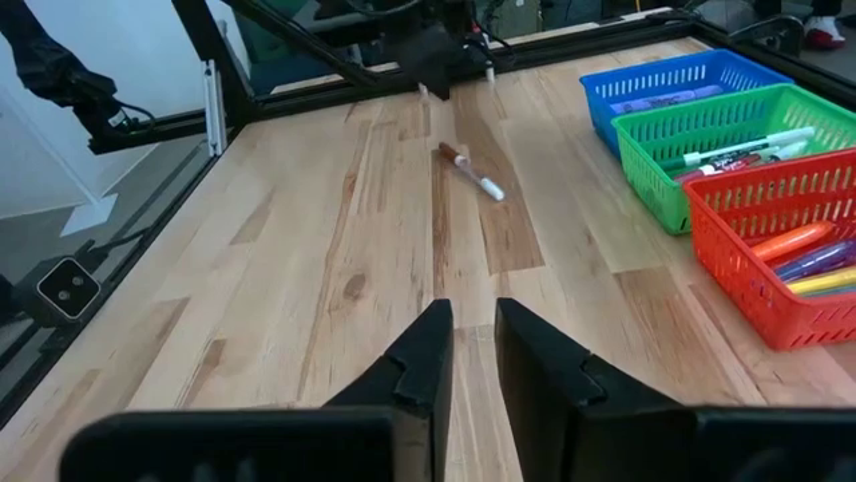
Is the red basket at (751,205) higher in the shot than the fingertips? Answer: yes
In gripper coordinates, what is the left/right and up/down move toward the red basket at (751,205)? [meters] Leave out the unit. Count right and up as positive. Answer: (0.204, -0.024)
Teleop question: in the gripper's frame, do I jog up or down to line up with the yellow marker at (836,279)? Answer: down
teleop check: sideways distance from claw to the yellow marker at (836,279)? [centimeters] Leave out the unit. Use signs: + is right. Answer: 23.1
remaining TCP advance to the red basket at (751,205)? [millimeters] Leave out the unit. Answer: 191
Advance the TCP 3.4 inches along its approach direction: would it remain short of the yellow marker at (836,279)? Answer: yes
